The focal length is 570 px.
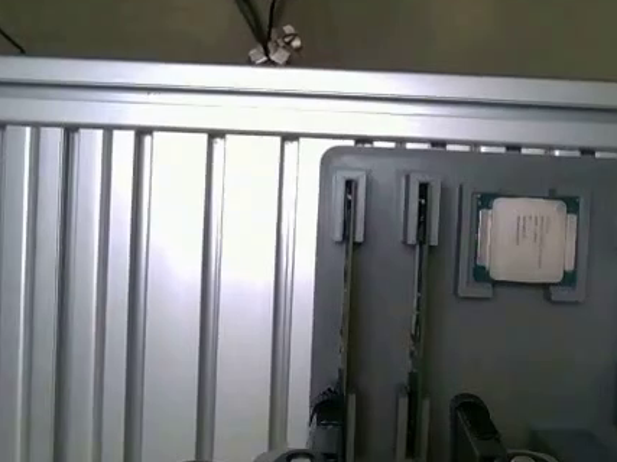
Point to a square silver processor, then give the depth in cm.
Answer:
(528, 240), 27.6 cm

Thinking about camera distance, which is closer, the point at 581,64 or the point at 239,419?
the point at 239,419

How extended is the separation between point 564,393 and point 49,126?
0.309 meters

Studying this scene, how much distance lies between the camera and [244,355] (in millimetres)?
308

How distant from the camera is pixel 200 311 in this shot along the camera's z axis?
0.309 metres

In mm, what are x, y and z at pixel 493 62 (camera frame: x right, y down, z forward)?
(371, -337, 1121)

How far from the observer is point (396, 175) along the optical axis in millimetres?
293

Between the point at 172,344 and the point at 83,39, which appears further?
the point at 83,39

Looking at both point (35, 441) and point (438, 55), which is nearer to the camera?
point (35, 441)

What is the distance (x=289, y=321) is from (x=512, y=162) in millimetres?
144

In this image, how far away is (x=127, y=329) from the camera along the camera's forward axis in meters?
0.312

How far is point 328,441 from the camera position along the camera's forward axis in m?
0.123

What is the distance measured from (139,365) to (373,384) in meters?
0.127

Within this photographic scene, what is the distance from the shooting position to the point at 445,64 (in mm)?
1126

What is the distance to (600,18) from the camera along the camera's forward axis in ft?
3.642

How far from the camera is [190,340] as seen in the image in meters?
0.310

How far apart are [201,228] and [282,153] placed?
59 millimetres

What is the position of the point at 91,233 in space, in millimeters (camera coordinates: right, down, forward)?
(-116, 1, 313)
